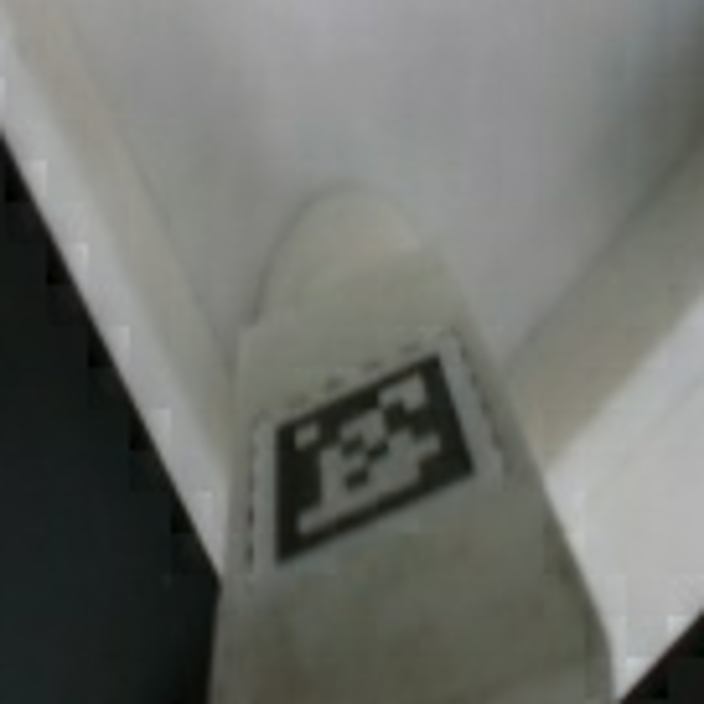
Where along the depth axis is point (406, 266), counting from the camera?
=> 4.6 in
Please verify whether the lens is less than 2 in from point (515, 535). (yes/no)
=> no
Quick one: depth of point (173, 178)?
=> 5.4 in
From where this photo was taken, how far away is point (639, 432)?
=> 4.9 in
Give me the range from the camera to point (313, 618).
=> 2.7 in
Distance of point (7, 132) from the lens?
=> 4.2 in
